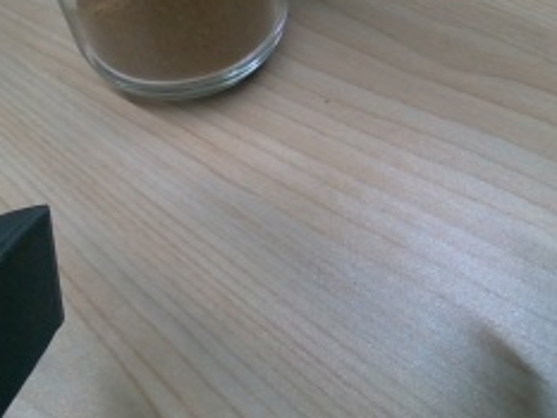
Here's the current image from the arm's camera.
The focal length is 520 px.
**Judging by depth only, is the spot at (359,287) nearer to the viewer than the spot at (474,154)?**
yep

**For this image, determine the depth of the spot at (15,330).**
76 mm

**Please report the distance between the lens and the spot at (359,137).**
162 mm

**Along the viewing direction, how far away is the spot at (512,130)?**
164 mm

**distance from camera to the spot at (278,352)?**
127 mm

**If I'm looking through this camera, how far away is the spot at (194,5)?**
145 mm

